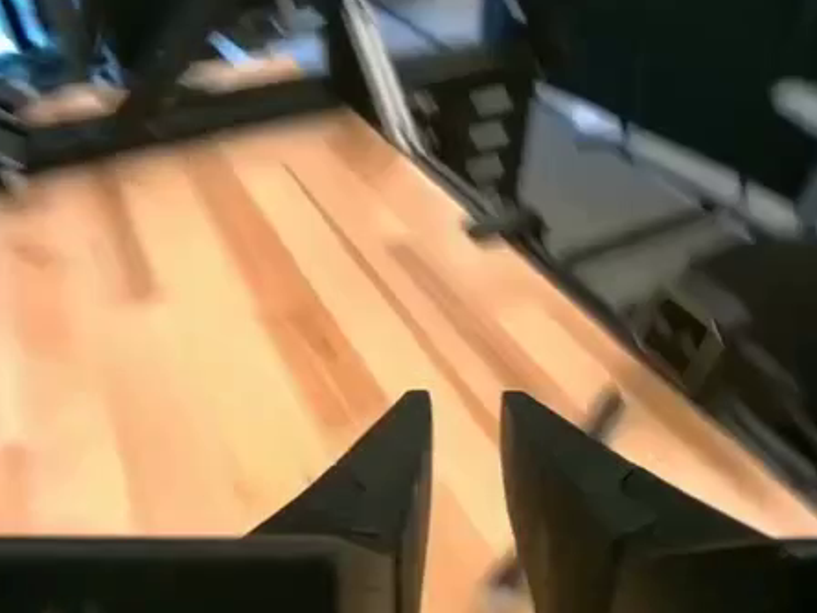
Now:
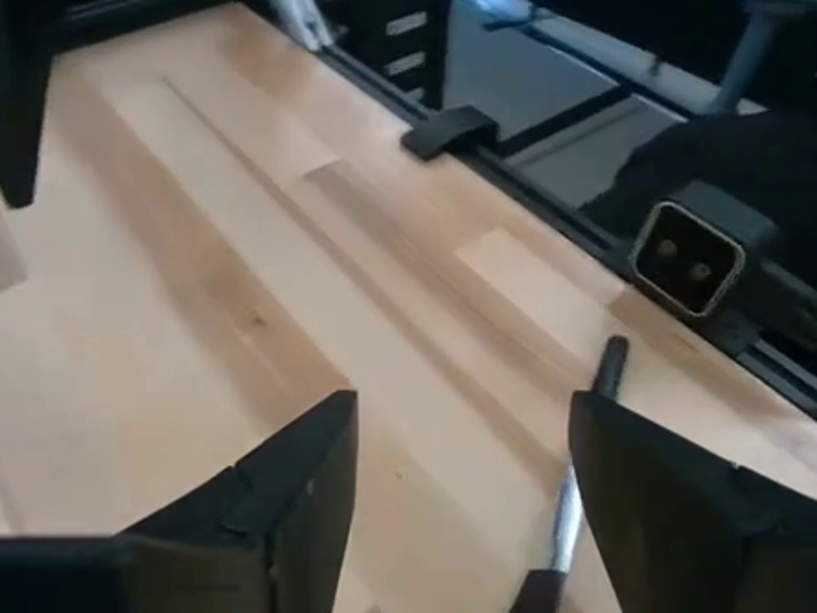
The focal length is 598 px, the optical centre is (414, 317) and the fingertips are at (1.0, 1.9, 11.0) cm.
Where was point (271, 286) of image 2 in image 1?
[341, 324]
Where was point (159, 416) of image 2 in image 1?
[244, 408]
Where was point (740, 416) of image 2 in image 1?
[703, 461]
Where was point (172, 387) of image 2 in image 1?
[256, 388]
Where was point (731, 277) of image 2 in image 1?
[714, 353]
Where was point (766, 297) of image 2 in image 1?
[742, 371]
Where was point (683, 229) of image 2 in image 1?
[676, 312]
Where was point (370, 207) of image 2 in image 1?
[432, 275]
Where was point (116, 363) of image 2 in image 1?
[217, 366]
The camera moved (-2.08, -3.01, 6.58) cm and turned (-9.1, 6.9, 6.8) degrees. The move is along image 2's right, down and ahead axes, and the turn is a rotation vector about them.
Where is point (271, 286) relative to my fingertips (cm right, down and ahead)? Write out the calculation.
Match in image 1: (341, 324)
Lens distortion: small
Corrected for the turn = (341, 324) rotated by (9.1, -6.9, -6.8) degrees = (261, 241)
Disparity in y = 241 - 286 = -45 px
Pixels from centre = 241 - 317 = -76 px
Depth = (focal length · move down - pixels from centre · move ahead) / disparity = (598 · (-3.01) - (-76) · 6.58) / (-45) = (-1799.98 - (-500.08)) / (-45) = -1299.9 / (-45) = 28.9 cm
Right of the camera = (x - centre x) · depth / focal length = (271 - 414) · 28.9 / 598 = -6.9 cm
Down from the camera = (y - centre y) · depth / focal length = (286 - 317) · 28.9 / 598 = -1.5 cm
From the fingertips = (right, down, depth) - fingertips = (-6.9, -1.5, 28.9) - (1.0, 1.9, 11.0) = (-7.9, -3.4, 17.9) cm
Between the fingers? no
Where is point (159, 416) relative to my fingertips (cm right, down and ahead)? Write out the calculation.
Match in image 1: (244, 408)
Lens distortion: small
Corrected for the turn = (244, 408) rotated by (9.1, -6.9, -6.8) degrees = (173, 339)
Disparity in y = 339 - 416 = -77 px
Pixels from centre = 339 - 317 = 22 px
Depth = (focal length · move down - pixels from centre · move ahead) / disparity = (598 · (-3.01) - 22 · 6.58) / (-77) = (-1799.98 - 144.76) / (-77) = -1944.74 / (-77) = 25.3 cm
Right of the camera = (x - centre x) · depth / focal length = (159 - 414) · 25.3 / 598 = -10.8 cm
Down from the camera = (y - centre y) · depth / focal length = (416 - 317) · 25.3 / 598 = 4.2 cm
From the fingertips = (right, down, depth) - fingertips = (-10.8, 4.2, 25.3) - (1.0, 1.9, 11.0) = (-11.8, 2.3, 14.3) cm
Between the fingers? no
